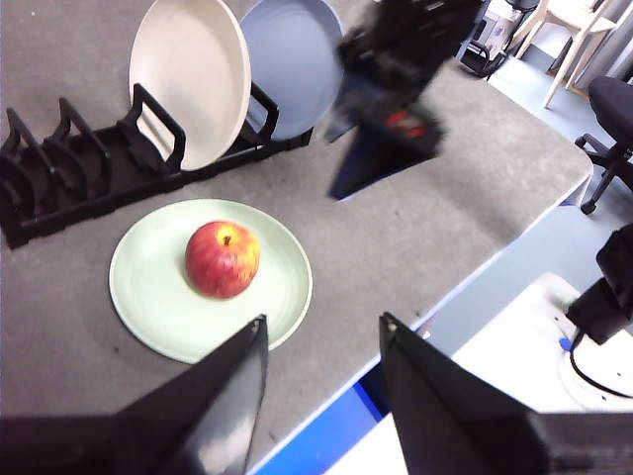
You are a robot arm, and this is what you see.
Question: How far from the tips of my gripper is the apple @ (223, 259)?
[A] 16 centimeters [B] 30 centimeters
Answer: [B]

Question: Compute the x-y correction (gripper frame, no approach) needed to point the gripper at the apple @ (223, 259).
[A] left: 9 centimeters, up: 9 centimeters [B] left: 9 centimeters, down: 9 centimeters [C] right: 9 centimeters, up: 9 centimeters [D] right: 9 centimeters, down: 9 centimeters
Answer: [B]

